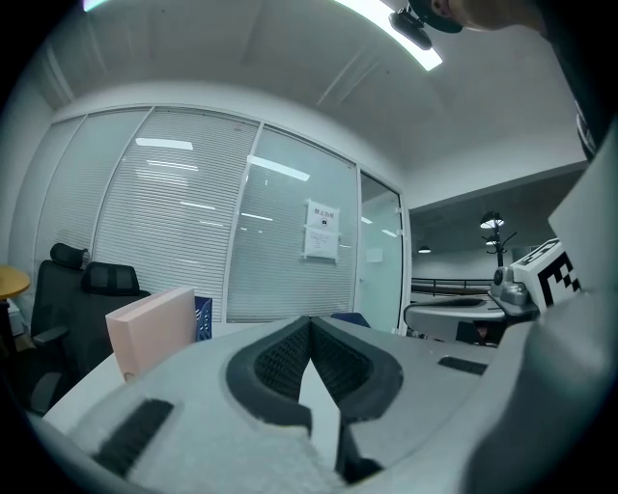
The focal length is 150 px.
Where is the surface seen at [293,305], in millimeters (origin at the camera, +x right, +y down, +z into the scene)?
(-128, 445, 1040)

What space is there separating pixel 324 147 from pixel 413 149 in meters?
1.891

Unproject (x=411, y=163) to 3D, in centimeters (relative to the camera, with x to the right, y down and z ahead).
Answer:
(173.8, -141.9, 199.3)

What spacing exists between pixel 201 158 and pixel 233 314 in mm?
1128

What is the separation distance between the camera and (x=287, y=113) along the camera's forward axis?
1.186 meters

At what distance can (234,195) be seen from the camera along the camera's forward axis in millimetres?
920

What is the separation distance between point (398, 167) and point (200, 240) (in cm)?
277.1

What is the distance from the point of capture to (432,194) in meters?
1.689

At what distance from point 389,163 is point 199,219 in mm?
2475

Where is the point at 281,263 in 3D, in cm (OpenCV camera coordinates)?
(-20.7, 12.8, 103.5)

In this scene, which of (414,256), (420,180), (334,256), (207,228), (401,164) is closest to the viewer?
(207,228)

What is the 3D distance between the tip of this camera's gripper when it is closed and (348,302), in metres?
1.299

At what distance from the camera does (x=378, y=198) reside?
1767 millimetres

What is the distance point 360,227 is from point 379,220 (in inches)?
21.65

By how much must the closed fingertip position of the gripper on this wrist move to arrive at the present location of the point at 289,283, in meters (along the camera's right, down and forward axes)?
(-0.162, 0.220, 0.936)

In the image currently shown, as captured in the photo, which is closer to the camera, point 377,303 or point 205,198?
point 205,198

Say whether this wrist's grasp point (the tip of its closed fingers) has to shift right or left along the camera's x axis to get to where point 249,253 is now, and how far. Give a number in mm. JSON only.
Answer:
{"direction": "left", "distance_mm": 417}

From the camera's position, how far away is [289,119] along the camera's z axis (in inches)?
46.76

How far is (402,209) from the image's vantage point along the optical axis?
6.325 feet

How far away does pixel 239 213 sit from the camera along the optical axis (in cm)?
93.4

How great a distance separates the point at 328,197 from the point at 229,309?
1.201 meters

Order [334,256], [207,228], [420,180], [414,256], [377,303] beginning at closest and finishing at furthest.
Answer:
[207,228], [334,256], [377,303], [420,180], [414,256]

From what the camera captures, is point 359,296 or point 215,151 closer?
point 215,151

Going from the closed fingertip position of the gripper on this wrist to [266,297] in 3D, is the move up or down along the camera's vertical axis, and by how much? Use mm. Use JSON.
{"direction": "down", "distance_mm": 306}

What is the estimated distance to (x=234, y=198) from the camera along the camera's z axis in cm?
91.8

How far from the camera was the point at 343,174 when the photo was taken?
141.5cm
